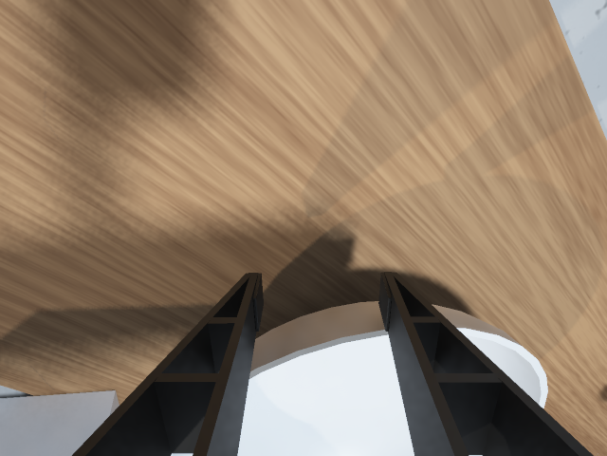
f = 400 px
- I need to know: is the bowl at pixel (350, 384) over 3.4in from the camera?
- Yes.
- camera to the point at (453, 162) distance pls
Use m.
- 0.148m.
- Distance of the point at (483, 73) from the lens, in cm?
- 12.9cm.
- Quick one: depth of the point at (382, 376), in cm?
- 21.8cm.
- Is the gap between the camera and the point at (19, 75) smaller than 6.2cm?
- No.
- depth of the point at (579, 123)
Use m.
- 0.146m.
